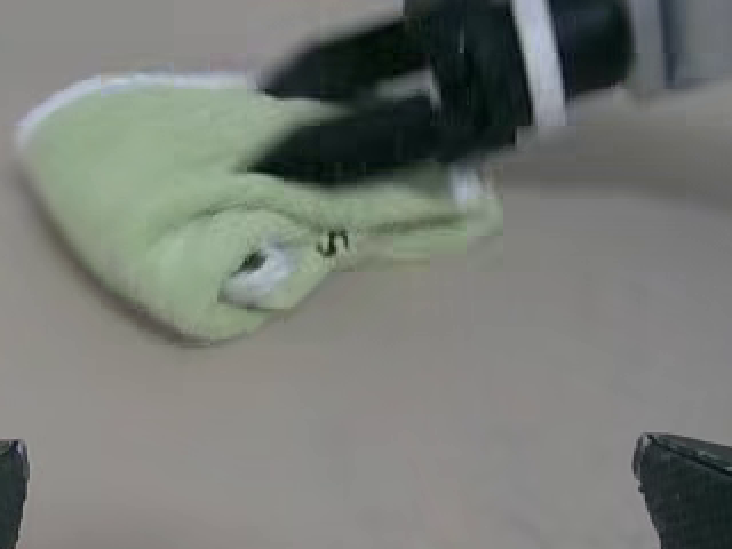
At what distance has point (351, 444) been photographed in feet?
0.85

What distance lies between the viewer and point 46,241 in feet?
1.11

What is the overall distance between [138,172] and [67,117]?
49 millimetres

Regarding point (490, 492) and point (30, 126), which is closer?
point (490, 492)

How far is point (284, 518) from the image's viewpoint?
23.6 centimetres

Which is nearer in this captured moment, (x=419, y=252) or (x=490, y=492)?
(x=490, y=492)

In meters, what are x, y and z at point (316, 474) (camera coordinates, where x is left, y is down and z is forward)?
(0.014, 0.056, 0.250)

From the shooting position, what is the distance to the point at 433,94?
0.33 m

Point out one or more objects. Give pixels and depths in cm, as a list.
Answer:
- towel (202, 223): 29.9 cm

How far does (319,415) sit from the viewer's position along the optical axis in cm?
26.9

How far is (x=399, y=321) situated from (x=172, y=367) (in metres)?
0.08

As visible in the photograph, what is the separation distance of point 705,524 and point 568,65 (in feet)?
0.83

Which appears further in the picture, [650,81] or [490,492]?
[650,81]

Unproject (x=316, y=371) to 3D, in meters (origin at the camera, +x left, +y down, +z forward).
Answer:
(0.016, 0.031, 0.286)

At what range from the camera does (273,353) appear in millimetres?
294

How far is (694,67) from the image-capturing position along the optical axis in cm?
33.0

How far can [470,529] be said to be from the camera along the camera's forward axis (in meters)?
0.24

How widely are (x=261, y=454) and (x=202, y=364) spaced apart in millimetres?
45
